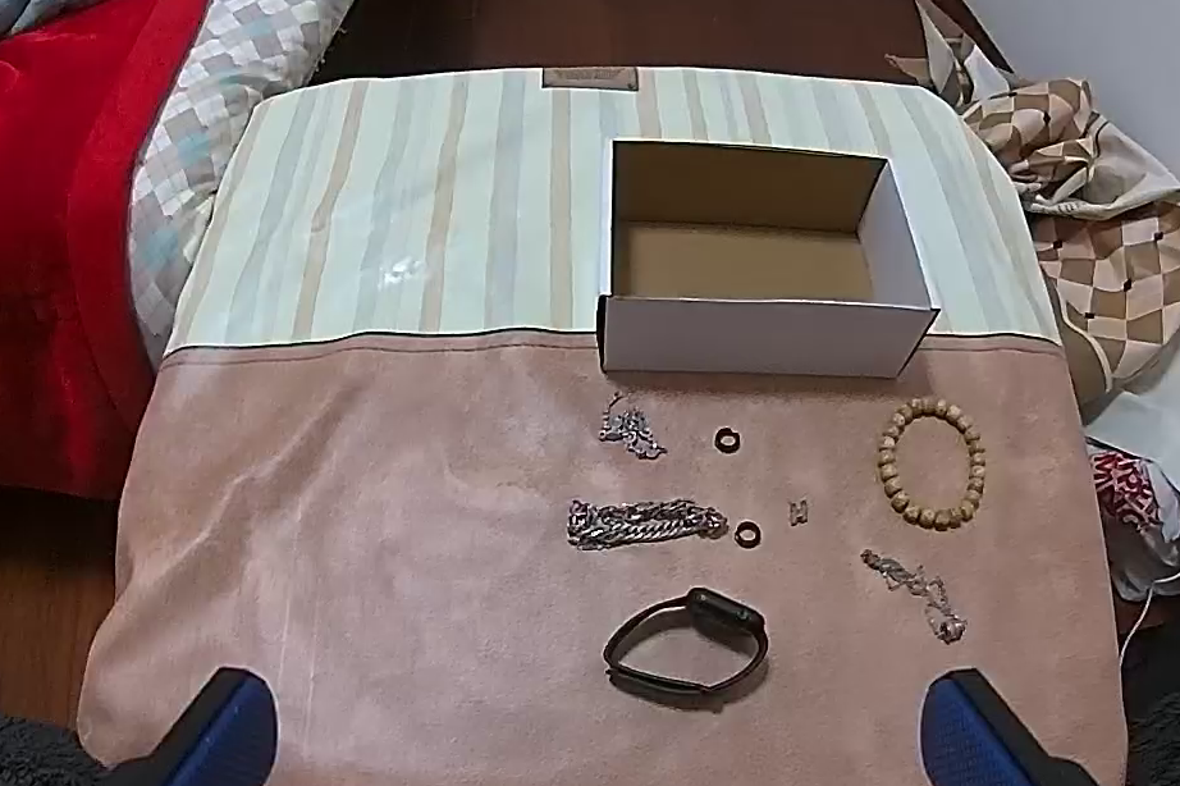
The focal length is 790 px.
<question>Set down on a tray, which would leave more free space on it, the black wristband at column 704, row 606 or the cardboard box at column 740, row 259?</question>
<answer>the black wristband</answer>
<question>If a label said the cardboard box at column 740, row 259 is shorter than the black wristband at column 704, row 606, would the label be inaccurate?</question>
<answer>yes</answer>
